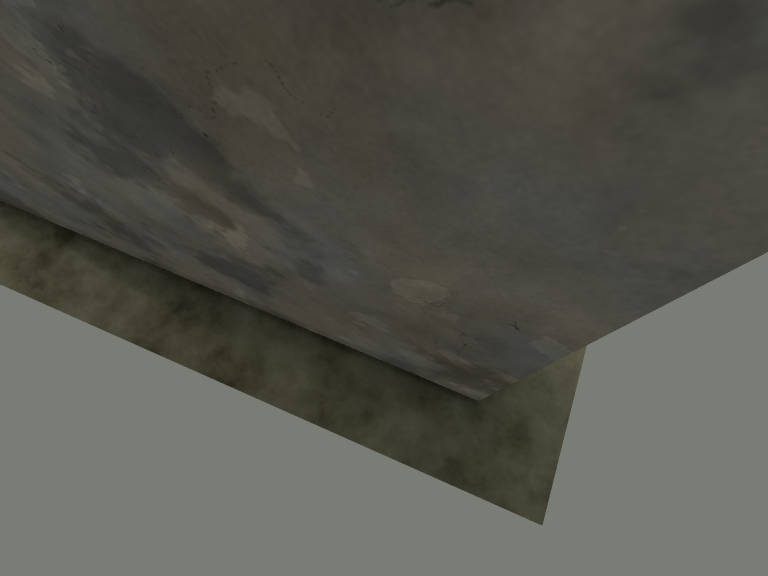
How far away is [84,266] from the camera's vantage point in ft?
5.640

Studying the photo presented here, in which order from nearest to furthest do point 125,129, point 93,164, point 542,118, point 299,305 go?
point 542,118 → point 125,129 → point 93,164 → point 299,305

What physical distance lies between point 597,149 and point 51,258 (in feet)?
6.586

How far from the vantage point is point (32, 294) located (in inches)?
65.77

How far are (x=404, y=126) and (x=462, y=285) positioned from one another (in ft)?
1.200

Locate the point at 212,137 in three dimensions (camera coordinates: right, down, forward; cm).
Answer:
(-26.3, -23.1, 66.9)

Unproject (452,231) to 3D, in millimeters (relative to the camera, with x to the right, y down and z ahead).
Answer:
(100, -82, 635)

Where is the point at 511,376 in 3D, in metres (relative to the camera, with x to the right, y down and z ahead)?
(0.337, 0.234, 1.153)

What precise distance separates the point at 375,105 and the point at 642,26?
25.3 cm

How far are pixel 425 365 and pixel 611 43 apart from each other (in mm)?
1184

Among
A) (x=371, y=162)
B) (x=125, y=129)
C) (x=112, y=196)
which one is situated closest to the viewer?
(x=371, y=162)

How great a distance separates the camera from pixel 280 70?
0.482 meters

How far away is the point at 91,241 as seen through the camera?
1759 mm

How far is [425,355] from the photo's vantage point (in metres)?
1.311

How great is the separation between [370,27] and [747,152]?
1.087 ft

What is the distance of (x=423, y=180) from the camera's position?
555mm

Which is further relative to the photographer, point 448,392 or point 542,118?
point 448,392

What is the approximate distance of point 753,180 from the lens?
37.3 centimetres

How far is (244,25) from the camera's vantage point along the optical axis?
17.51 inches

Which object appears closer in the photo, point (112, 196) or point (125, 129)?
point (125, 129)

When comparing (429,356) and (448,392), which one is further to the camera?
(448,392)

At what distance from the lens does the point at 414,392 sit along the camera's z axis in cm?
158.4

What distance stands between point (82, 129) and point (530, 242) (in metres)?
0.849
